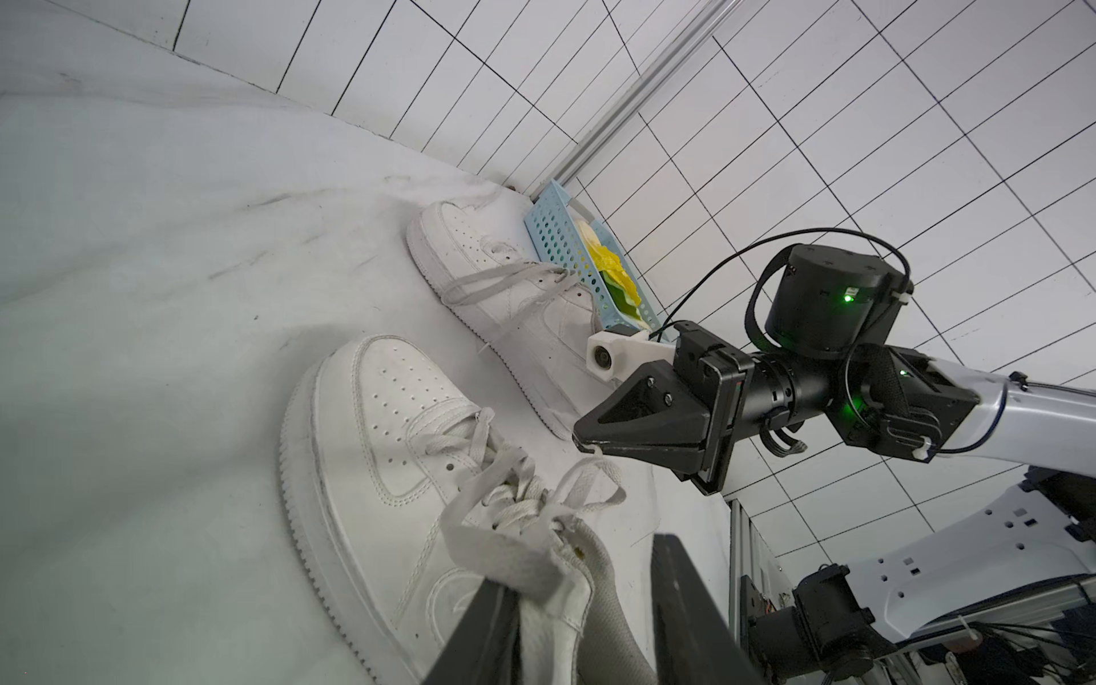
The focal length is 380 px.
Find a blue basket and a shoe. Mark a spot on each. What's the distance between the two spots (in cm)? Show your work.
Blue basket: at (549, 224), depth ≈ 61.9 cm
Shoe: at (519, 301), depth ≈ 36.0 cm
Gap in the image plane ≈ 14.4 cm
Depth gap = 61.9 - 36.0 = 25.9 cm
Straight-line distance = √(gap in the image plane² + depth gap²) = √(14.4² + 25.9²) = 29.6 cm
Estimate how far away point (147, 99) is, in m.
0.250
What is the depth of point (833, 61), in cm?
59.6
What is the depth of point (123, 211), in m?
0.205
